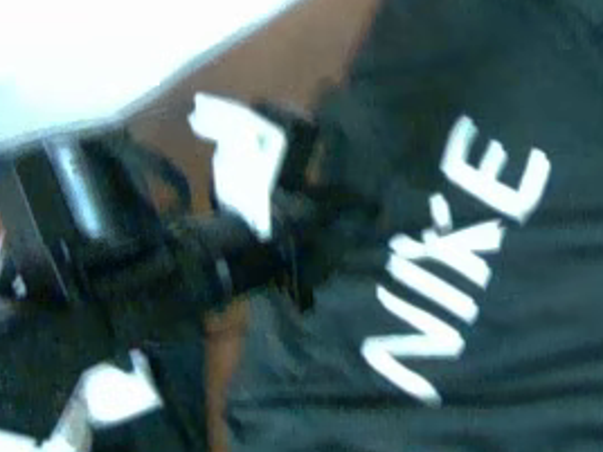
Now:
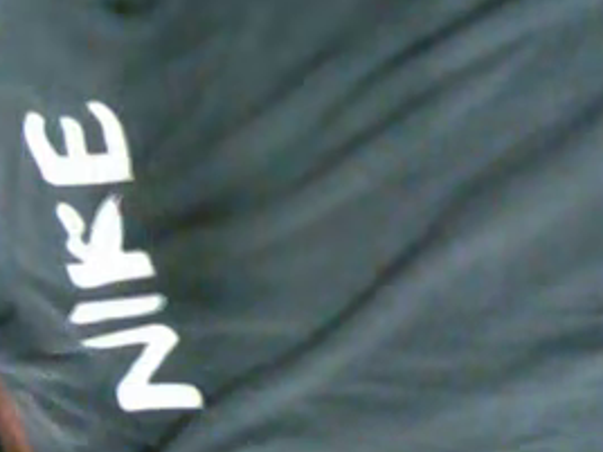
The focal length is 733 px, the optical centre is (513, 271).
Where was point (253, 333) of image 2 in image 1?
[506, 338]
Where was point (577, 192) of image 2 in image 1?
out of view
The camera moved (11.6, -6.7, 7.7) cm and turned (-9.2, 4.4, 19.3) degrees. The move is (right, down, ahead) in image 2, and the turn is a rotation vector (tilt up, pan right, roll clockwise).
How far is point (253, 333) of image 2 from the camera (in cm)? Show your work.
Same point in image 1: (506, 338)
Lens distortion: small
Without the rotation = (506, 338) rotated by (9.2, -4.4, -19.3) degrees = (453, 230)
Disparity in x = 453 - 253 = 200 px
Pixels from centre = 453 - 513 = -60 px
Depth = (focal length × move right - pixels from centre × move ahead) / disparity = (733 × 11.6 - (-60) × 7.7) / 200 = (8502.8 - (-462)) / 200 = 8964.8 / 200 = 44.8 cm
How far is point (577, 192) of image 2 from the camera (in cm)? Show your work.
Same point in image 1: out of view, so can't triangulate
Depth by eye ≈ 32.5 cm
